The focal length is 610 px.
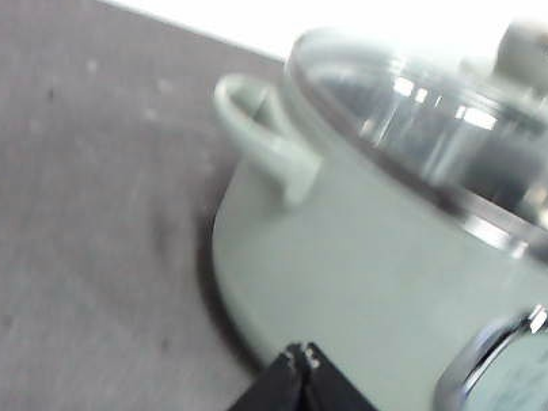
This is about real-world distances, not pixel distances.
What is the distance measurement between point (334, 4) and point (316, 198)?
607 mm

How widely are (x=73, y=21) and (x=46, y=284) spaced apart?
413 millimetres

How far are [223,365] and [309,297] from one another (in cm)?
7.2

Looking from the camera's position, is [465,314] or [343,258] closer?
[465,314]

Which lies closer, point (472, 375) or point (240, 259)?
point (472, 375)

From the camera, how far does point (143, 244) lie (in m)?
0.376

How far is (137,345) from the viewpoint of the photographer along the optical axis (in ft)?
1.004

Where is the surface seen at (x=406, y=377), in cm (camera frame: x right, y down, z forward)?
(5.7, 7.4, 25.8)

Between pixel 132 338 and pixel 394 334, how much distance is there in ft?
0.438

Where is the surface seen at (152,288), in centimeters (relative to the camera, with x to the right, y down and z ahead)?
(-6.8, 4.6, 34.6)

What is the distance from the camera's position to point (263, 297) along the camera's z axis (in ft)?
0.966

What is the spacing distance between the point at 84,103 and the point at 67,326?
0.255 meters

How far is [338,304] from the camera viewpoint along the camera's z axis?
264mm

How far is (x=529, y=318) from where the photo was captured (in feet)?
0.766

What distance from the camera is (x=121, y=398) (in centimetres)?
27.6

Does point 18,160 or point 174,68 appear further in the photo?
point 174,68

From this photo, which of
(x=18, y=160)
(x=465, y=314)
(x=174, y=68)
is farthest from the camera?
(x=174, y=68)

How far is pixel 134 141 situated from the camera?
0.484 m

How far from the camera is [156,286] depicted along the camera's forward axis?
1.140 feet

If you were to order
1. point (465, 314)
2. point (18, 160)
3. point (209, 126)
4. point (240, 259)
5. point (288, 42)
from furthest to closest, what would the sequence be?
point (288, 42)
point (209, 126)
point (18, 160)
point (240, 259)
point (465, 314)

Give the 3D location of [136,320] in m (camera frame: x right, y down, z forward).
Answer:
(-0.071, 0.060, 0.320)

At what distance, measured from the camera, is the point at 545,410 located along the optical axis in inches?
9.96

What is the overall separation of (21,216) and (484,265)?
10.16 inches
